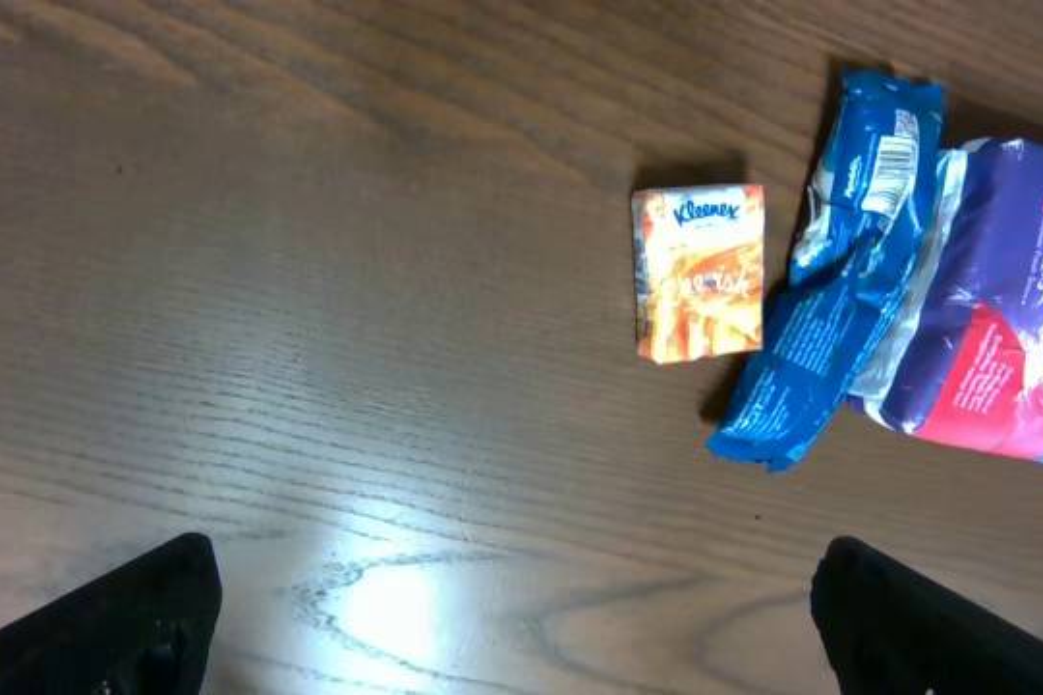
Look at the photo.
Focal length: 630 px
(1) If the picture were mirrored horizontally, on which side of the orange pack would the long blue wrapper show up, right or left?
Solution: left
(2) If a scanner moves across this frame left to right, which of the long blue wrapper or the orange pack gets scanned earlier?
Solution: the orange pack
